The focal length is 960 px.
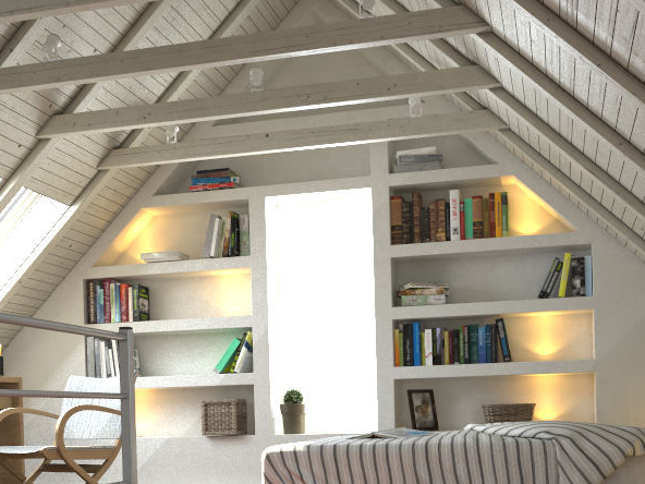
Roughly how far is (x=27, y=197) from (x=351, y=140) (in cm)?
178

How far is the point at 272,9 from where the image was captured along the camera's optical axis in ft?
17.8

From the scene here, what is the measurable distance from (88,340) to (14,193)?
1.23 metres

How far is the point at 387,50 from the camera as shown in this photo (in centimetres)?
543

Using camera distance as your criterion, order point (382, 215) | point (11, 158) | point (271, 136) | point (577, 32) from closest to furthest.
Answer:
point (577, 32)
point (11, 158)
point (271, 136)
point (382, 215)

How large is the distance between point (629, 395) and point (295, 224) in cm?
211

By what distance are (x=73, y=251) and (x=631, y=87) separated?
11.8 ft

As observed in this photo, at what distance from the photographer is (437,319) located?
208 inches

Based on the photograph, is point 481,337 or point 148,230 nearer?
point 481,337

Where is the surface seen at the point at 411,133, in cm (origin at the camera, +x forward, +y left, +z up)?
(476, -42, 50)

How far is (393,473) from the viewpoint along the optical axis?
319 cm

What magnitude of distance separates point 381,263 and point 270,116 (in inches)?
45.3

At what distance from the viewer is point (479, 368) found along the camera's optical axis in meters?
5.02

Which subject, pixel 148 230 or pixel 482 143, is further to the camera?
pixel 148 230

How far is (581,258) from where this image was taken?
5021mm

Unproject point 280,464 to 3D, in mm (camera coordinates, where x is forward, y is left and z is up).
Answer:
(3284, 146, -773)

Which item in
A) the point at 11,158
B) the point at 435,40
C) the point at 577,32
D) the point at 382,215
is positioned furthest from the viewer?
the point at 382,215

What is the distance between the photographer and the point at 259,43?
3.71 metres

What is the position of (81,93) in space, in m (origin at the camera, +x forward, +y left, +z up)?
(4.60, 1.11, 0.67)

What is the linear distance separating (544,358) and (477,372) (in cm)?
40

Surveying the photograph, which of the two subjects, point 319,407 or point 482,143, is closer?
point 482,143

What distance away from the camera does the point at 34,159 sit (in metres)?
4.61

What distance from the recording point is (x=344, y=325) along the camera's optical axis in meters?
5.60
